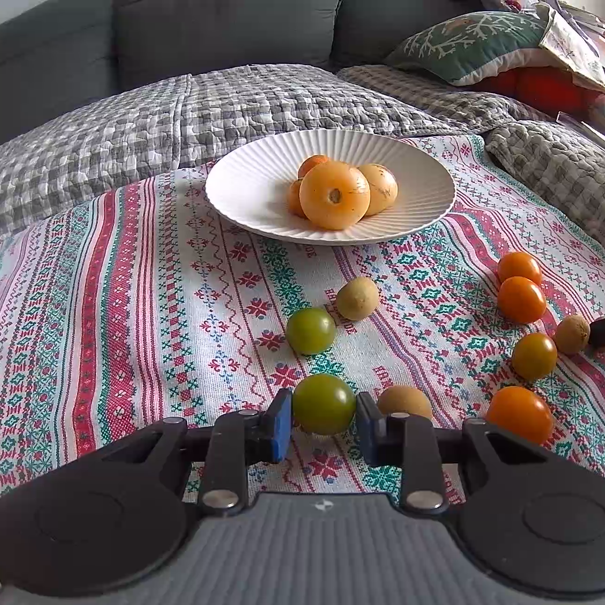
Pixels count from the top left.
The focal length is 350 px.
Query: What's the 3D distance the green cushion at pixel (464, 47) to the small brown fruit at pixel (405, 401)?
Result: ~61.4 centimeters
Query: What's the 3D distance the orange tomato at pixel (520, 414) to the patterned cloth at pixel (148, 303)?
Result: ~23.4 centimeters
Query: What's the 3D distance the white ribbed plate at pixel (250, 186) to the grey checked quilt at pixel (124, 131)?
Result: ~21.7 centimeters
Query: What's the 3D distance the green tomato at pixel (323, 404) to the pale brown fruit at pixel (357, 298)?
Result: ~8.5 centimeters
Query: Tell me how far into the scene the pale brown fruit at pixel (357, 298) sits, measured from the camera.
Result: ~20.7 centimeters
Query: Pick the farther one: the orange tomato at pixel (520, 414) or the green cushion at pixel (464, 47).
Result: the green cushion
